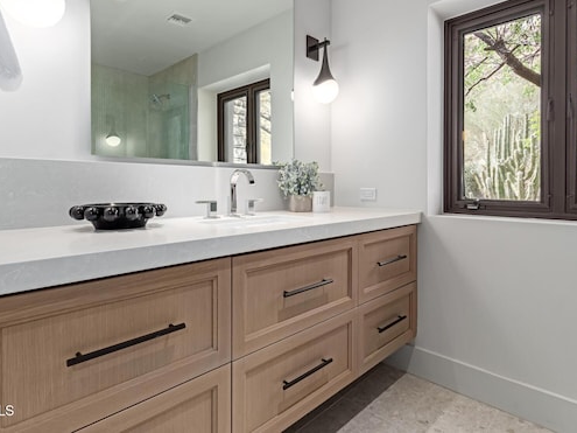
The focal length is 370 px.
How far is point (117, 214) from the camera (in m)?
1.168
